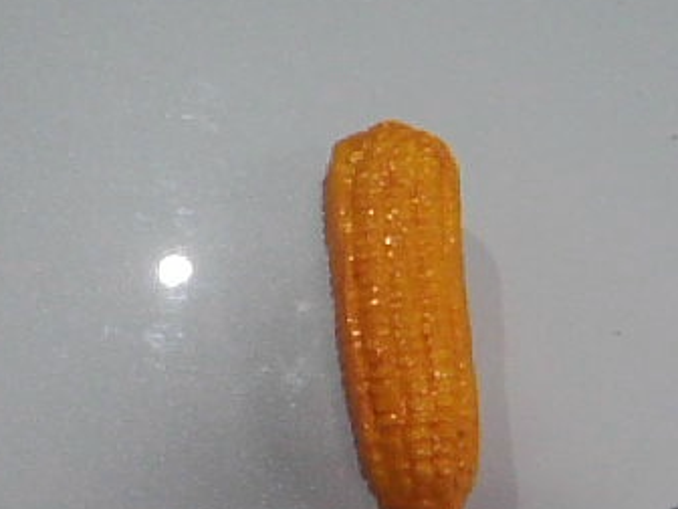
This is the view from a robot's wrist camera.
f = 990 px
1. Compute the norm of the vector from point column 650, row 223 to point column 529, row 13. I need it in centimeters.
10.5 centimeters
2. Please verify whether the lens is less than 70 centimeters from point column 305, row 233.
yes
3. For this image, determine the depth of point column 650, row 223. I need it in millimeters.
346 millimeters
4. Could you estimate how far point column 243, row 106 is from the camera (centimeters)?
38.7 centimeters
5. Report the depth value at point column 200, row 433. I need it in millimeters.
324 millimeters
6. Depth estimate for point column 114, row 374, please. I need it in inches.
13.3 inches
